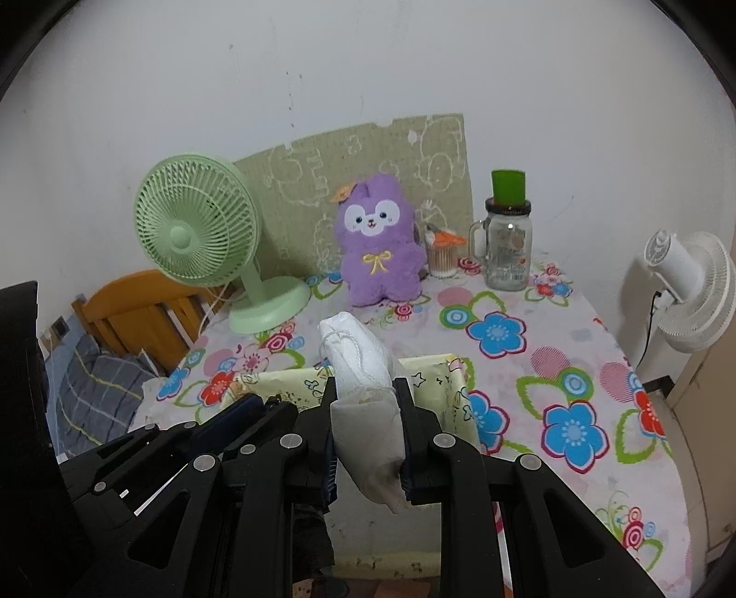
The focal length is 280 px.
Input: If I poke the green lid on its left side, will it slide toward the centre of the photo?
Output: No.
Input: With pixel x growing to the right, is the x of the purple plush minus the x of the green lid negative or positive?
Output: Negative.
